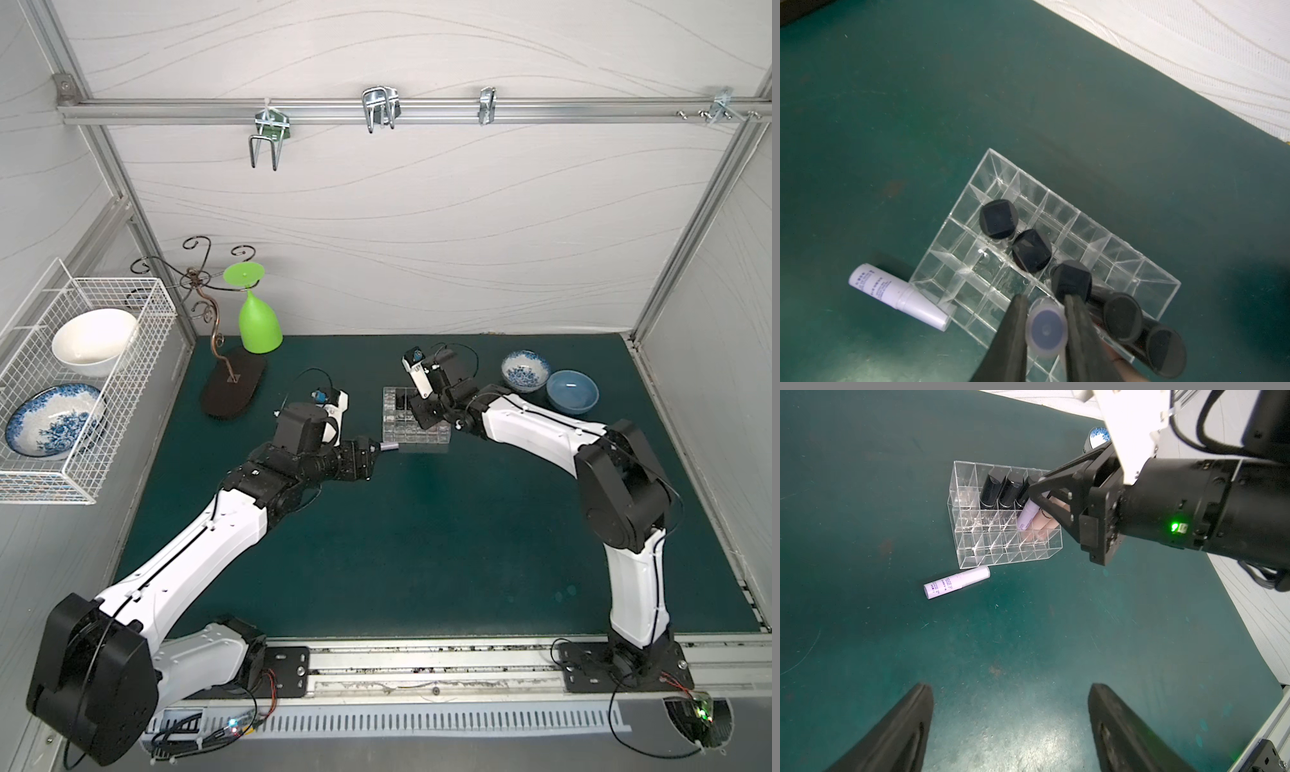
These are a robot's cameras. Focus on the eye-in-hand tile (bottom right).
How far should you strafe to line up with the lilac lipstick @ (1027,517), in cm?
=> 1.9 to the right
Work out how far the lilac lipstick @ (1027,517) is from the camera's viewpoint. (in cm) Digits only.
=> 24.7
